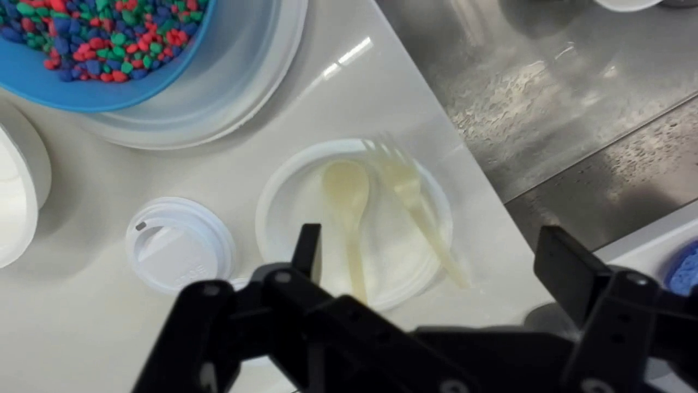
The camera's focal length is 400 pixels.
Q: Is it pixel (576,213) or the small white plate that's farther from the camera?
A: pixel (576,213)
Q: Find a pale fork and give the pixel.
A: (420,209)
Q: How far are pixel (460,141) and pixel (229,238) from each other? [centimeters] Digits only.
A: 19.7
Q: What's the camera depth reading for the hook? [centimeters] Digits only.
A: No hook visible
Q: Give a pixel on a white spoon, and its distance along the optical axis in centimeters.
A: (346,188), 30.2 cm
Q: i need the depth for pixel (116,166)
[centimeters] Digits only.
A: 30.8
Q: At which pixel can you see the wider white plate, and how far away, in centimeters?
A: (262,81), 26.1 cm
